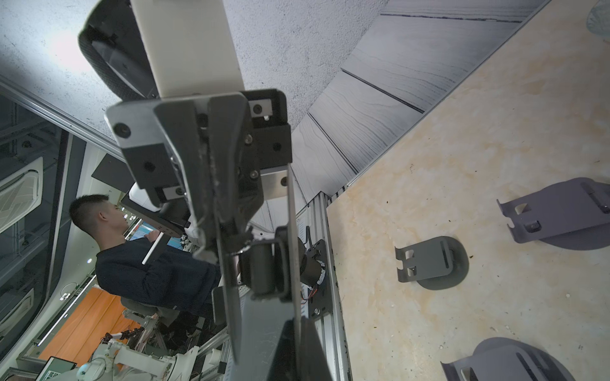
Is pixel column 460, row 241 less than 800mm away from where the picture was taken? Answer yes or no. Yes
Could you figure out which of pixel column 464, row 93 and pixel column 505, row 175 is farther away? Between pixel column 464, row 93 and pixel column 505, row 175, the more distant from the lens is pixel column 464, row 93.
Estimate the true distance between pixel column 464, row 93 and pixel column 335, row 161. Pixel column 464, row 93 and pixel column 335, row 161 sit about 335mm from each other.
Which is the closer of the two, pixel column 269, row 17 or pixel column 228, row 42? Depth-wise, of pixel column 269, row 17 and pixel column 228, row 42, the nearer is pixel column 228, row 42.
